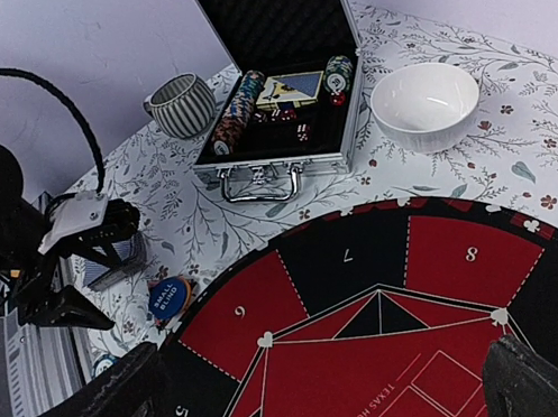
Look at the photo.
### Find the left/right offset of the blue disc located at <167, 296> relative to the tips of the gripper. (in m)
0.160 m to the left

### For the white ceramic bowl located at <424, 104>, what's the left/right correction for the gripper? (in m)
0.120 m to the right

### How far is the white ceramic bowl located at <424, 104> in front of your fingers, counting only the gripper's forward direction? (in m)
around 0.351 m

